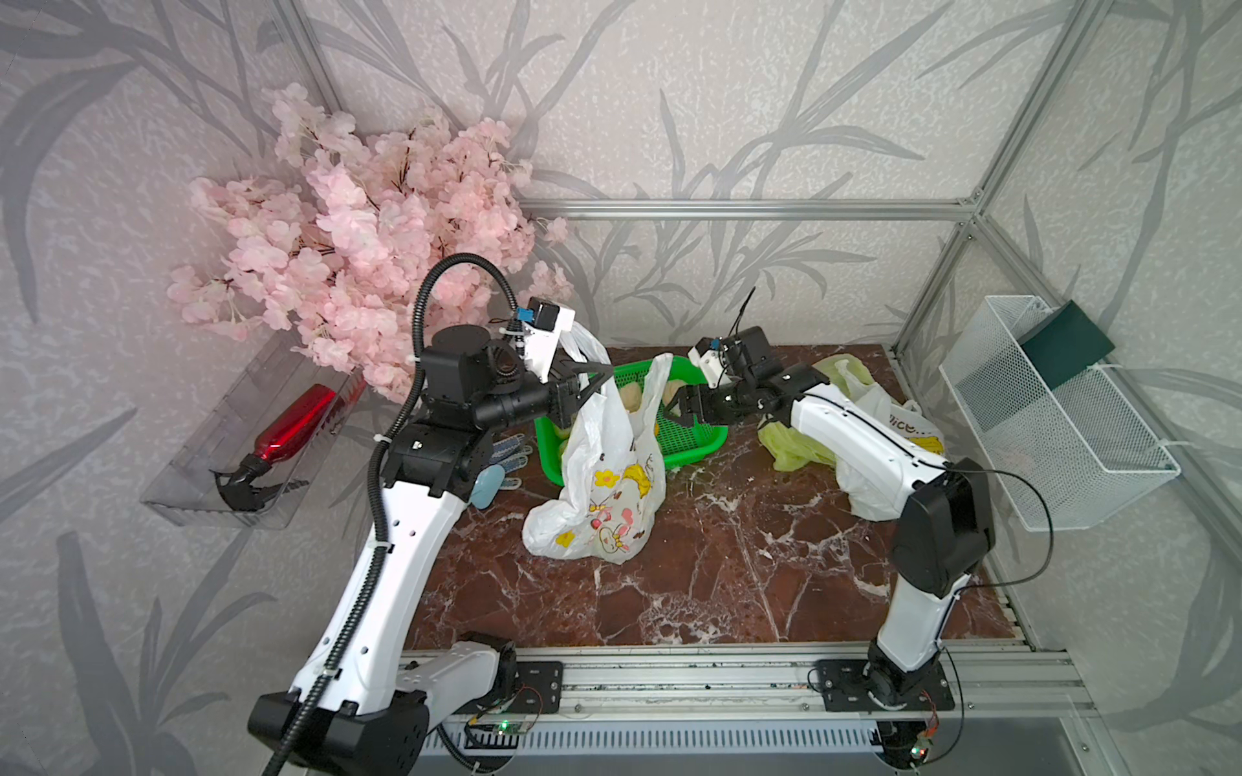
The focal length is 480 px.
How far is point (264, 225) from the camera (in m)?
0.583
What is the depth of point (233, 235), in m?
0.583
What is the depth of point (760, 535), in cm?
91.8
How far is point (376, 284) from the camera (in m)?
0.652
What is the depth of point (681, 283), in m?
1.134
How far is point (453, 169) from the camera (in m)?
0.738
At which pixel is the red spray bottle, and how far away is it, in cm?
(244, 491), 59.7 cm
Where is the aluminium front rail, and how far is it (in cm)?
(994, 685), 76.4 cm
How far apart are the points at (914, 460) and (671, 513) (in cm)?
52.7
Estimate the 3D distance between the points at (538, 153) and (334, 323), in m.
0.512
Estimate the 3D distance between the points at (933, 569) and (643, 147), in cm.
81.5
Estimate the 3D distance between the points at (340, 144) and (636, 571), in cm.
81.9
